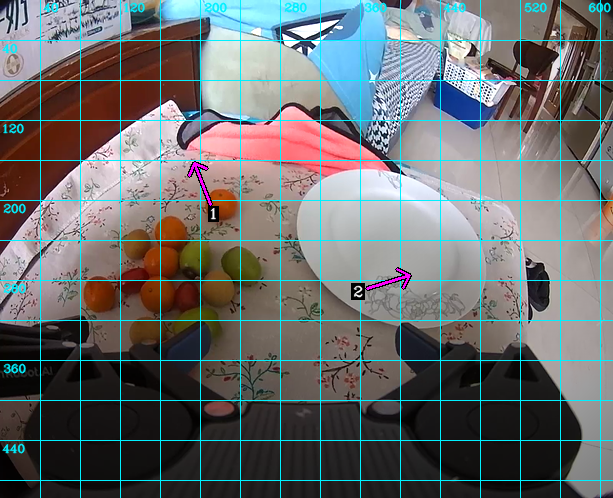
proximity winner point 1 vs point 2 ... point 2
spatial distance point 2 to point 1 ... 294 mm
